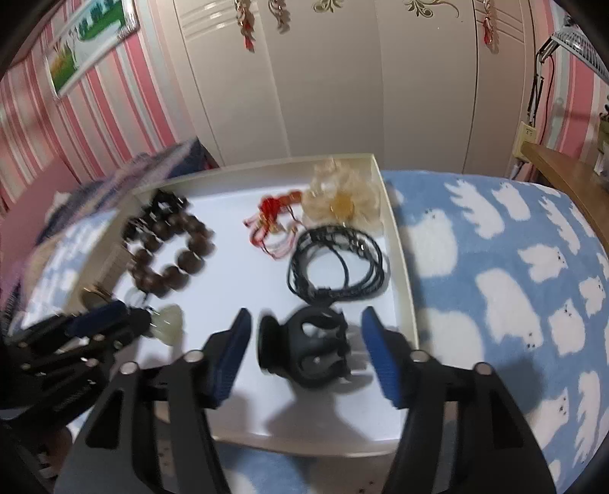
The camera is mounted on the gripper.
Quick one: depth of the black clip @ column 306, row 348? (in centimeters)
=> 10.7 cm
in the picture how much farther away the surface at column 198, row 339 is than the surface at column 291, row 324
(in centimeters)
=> 3.5 cm
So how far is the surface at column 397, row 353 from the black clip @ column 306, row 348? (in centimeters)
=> 4.7 cm
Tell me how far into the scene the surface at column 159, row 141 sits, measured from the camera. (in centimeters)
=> 144.1 cm
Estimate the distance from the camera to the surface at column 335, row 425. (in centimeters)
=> 10.5 cm
